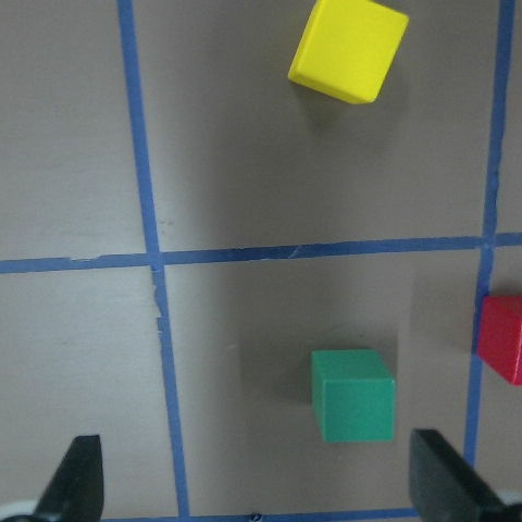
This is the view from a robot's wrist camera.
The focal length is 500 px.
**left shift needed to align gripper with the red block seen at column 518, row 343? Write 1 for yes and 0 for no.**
0

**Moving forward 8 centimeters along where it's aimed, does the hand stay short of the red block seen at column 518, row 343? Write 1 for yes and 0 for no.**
1

